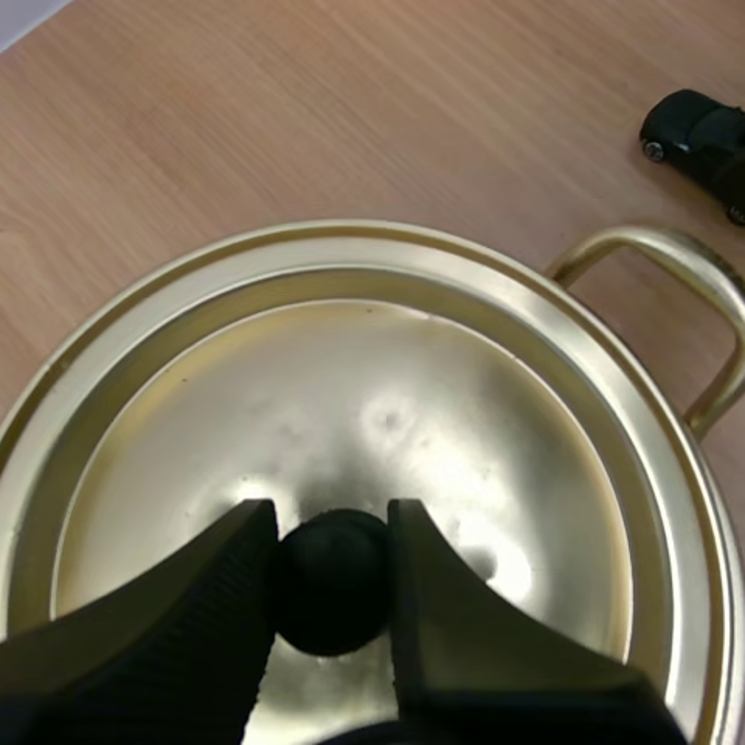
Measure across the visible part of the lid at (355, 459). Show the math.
True size: about 16.8 cm
Edges: (6, 422), (717, 499)
Size in pixels = sqrt((717 - 6)^2 + (499 - 422)^2) = 715 px
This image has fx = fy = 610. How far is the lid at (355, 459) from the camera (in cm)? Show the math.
Depth = focal length * true size / size in pixels = 610 * 16.8 / 715 = 14.3 cm
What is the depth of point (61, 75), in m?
0.271
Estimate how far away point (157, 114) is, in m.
0.264
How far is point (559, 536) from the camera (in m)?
0.146
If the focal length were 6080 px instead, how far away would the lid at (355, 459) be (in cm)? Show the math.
Depth = focal length * true size / size in pixels = 6080 * 16.8 / 715 = 142.9 cm
